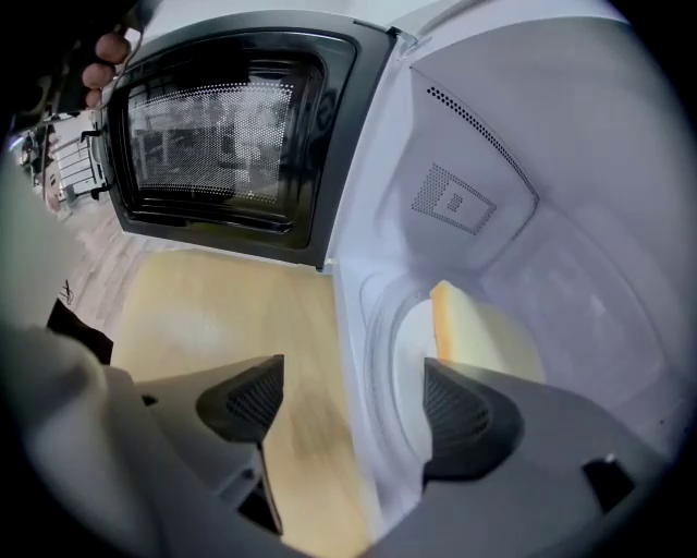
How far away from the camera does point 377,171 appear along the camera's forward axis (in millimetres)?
123

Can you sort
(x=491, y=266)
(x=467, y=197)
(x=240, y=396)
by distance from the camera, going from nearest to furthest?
(x=240, y=396) → (x=467, y=197) → (x=491, y=266)

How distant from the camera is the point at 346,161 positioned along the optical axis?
122mm

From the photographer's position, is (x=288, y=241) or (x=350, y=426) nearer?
(x=350, y=426)

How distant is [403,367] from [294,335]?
10.5 cm

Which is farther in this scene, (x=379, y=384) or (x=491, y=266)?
(x=491, y=266)

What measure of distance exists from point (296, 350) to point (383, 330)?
84mm

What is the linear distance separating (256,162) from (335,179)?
0.08 m

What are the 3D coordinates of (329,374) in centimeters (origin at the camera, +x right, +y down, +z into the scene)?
(-2.2, 8.9, 13.9)

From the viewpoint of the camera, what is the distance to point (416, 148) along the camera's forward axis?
11.5cm

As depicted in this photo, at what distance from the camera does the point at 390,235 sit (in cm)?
18.3

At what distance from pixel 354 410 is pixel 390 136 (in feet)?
0.67

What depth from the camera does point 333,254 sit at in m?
0.19

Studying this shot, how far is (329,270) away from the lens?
0.21 metres

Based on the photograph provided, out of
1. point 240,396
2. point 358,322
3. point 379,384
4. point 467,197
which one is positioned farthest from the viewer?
point 467,197

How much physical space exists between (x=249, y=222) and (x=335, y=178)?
0.349 feet

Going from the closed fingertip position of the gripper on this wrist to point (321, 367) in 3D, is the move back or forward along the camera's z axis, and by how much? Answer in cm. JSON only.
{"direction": "forward", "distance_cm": 3.4}

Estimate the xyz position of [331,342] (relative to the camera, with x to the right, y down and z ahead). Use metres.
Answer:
(-0.021, 0.065, 0.160)

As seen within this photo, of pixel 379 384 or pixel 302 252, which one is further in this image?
pixel 302 252

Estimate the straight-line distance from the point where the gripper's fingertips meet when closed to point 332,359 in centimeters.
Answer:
5.1

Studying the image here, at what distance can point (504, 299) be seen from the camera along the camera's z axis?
0.728 ft

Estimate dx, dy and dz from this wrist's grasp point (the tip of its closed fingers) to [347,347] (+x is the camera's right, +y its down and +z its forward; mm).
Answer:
(3, 1, 19)

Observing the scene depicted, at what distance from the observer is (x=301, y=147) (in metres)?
0.12

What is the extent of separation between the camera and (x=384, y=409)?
0.09 m

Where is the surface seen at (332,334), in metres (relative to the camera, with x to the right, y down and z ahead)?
(-0.021, 0.058, 0.166)

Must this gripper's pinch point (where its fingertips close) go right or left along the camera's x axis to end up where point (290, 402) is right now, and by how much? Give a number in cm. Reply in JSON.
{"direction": "left", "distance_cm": 4.5}

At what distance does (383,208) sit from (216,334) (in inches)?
8.16
